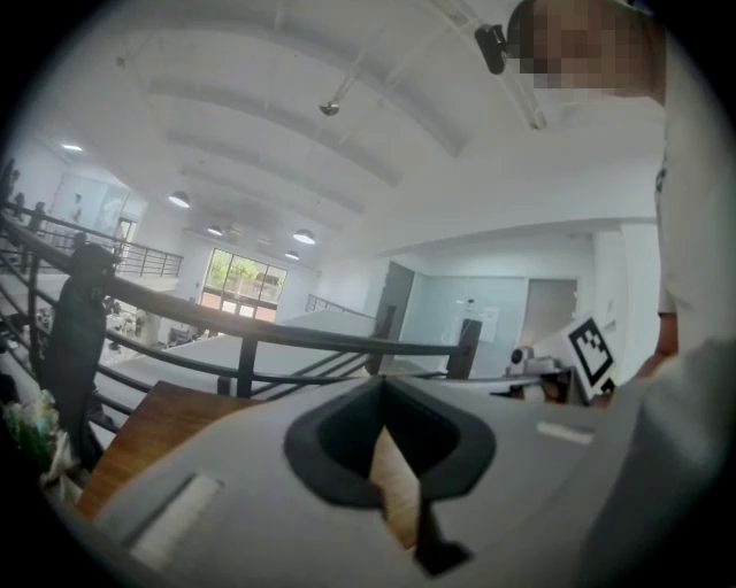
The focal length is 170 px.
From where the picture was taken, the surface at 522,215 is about 1.50 m away.
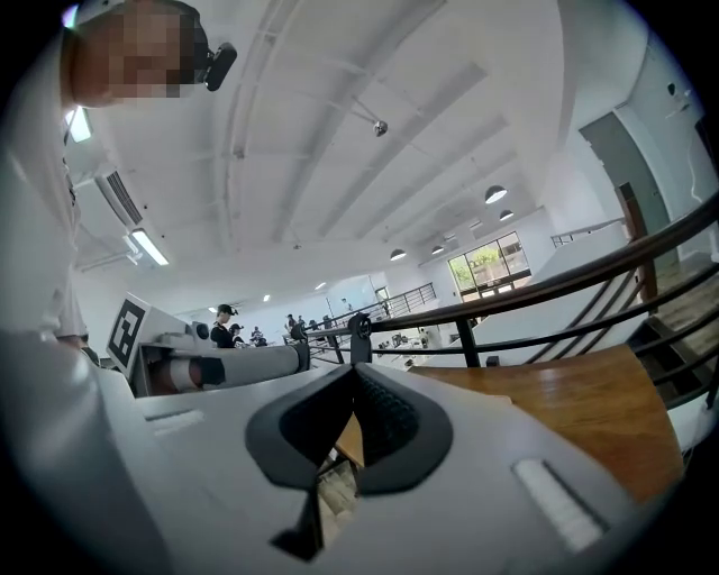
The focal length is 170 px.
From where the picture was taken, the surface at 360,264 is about 6.21 m away.
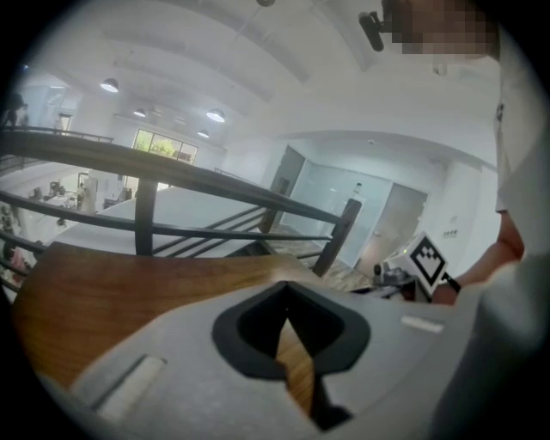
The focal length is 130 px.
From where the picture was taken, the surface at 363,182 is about 3.55 m away.
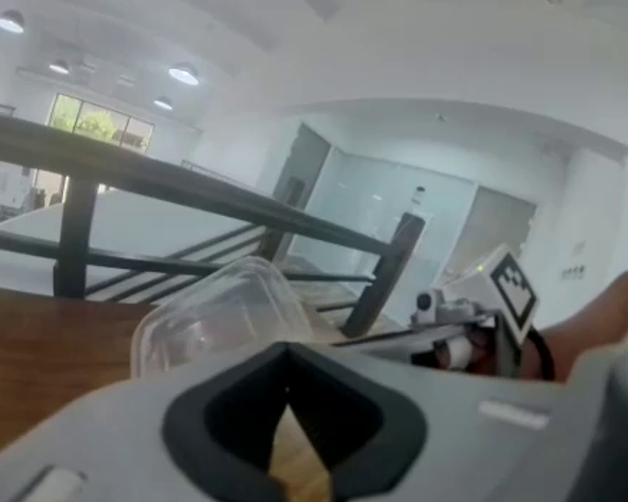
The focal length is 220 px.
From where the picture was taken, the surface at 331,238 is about 1.00 m away.
